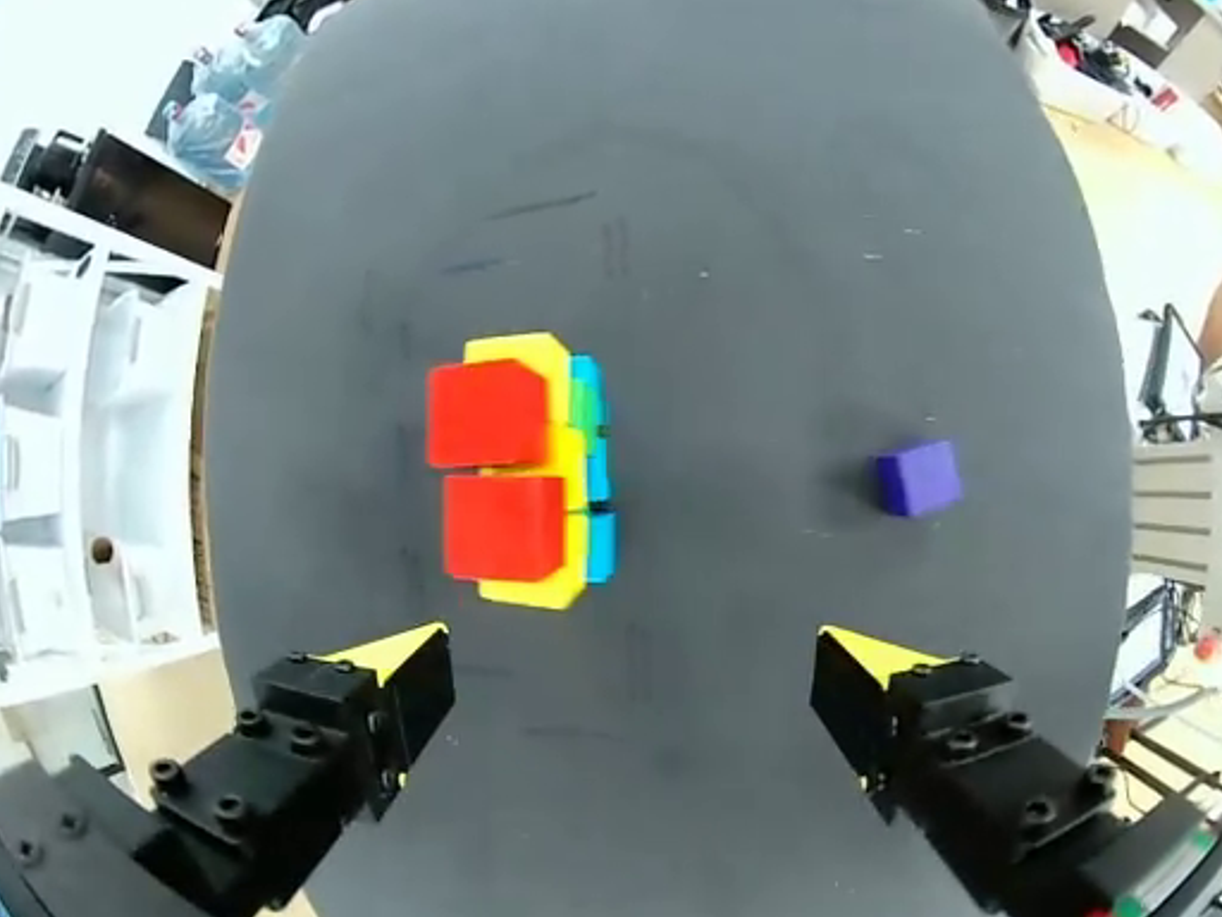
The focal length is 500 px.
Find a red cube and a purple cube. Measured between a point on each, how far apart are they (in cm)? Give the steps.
Red cube: at (488, 409), depth ≈ 13.8 cm
Purple cube: at (917, 476), depth ≈ 20.2 cm
Gap in the image plane ≈ 17.2 cm
Depth gap = 20.2 - 13.8 = 6.4 cm
Straight-line distance = √(gap in the image plane² + depth gap²) = √(17.2² + 6.4²) = 18.4 cm
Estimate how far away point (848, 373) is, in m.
0.238
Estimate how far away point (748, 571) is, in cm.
24.0
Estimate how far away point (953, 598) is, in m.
0.222
